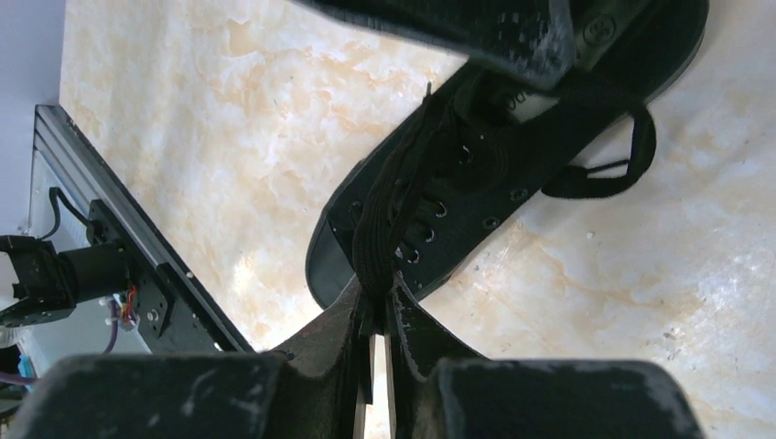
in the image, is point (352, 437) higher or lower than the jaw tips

lower

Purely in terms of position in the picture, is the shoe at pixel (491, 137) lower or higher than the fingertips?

higher

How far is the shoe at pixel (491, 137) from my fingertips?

8.1 cm

